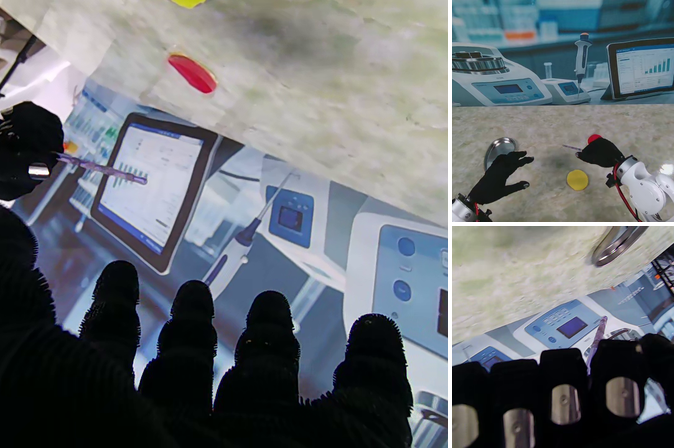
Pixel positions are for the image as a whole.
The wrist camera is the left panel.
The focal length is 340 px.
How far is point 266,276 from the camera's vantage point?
0.708 metres

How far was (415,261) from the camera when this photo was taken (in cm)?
60.9

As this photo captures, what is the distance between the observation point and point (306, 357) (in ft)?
2.059

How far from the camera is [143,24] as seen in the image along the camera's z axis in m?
0.411

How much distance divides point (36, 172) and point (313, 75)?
269 millimetres

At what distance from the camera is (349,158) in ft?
1.635

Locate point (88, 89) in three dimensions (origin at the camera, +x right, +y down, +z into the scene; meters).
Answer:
(-0.505, -0.501, 1.197)

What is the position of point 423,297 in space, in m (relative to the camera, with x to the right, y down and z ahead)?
(0.303, 0.114, 0.581)

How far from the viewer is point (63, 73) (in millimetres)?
1285

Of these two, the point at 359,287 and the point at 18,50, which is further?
the point at 18,50

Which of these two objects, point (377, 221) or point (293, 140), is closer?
point (293, 140)

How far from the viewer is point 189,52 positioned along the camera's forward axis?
1.368 feet

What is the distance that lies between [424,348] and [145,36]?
602 millimetres

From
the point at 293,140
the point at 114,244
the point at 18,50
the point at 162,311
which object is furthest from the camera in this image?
the point at 18,50

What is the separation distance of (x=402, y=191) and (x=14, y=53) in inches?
66.88

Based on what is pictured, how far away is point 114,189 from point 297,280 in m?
0.592

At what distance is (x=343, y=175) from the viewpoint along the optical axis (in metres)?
0.584

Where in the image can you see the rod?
[105,169]
